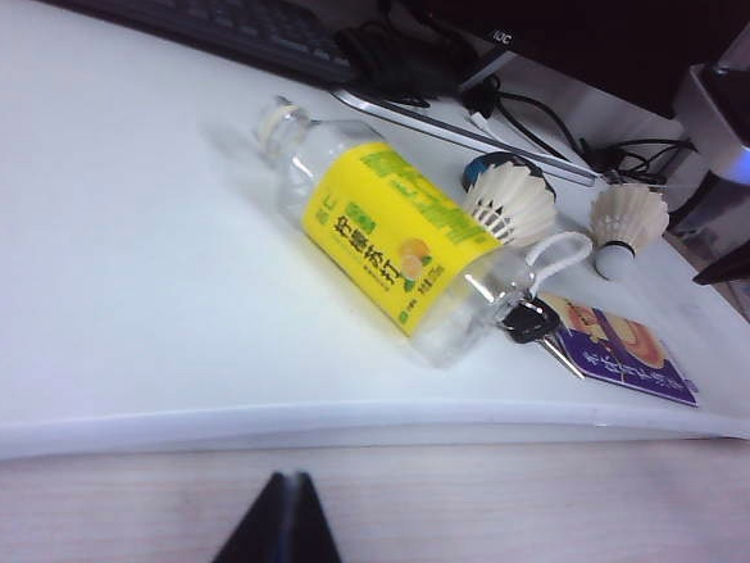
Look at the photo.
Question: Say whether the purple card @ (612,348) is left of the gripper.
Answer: No.

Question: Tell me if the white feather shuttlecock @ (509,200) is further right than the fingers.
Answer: Yes.

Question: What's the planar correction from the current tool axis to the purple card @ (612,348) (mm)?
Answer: To center the purple card @ (612,348) on the tool axis, the gripper moves 172 mm to the right and 150 mm down.

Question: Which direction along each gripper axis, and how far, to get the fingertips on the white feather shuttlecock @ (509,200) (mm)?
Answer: Move the gripper 104 mm to the right, 63 mm down and 264 mm forward.

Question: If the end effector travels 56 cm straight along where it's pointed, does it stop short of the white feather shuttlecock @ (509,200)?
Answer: No.

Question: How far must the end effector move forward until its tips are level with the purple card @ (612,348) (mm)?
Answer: About 232 mm, forward only.

